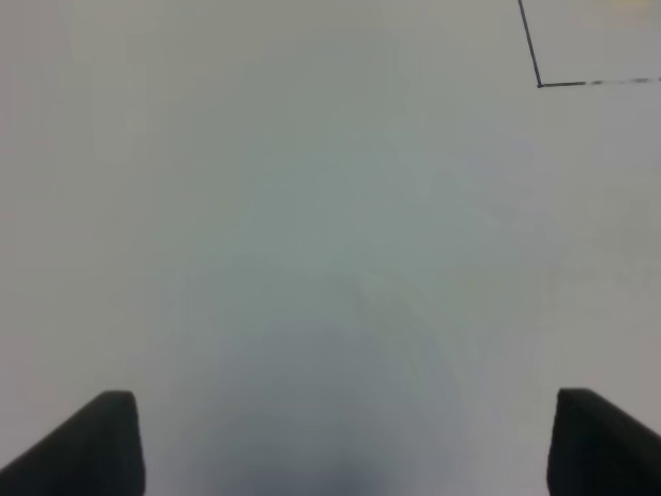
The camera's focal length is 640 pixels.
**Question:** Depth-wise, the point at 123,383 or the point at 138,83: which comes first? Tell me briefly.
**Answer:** Should be the point at 123,383.

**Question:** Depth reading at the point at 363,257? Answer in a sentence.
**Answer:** I'd say 430 millimeters.

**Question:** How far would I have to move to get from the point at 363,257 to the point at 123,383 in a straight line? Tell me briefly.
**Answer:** ~171 millimeters

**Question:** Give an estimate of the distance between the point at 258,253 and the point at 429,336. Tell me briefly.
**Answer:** Around 125 millimeters.

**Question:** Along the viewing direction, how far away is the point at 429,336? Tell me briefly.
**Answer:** 411 millimeters.

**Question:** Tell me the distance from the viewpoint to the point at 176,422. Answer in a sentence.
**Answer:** I'd say 392 millimeters.

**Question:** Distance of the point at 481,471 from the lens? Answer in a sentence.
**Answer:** I'd say 382 millimeters.

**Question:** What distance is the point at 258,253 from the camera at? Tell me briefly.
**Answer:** About 432 millimeters from the camera.

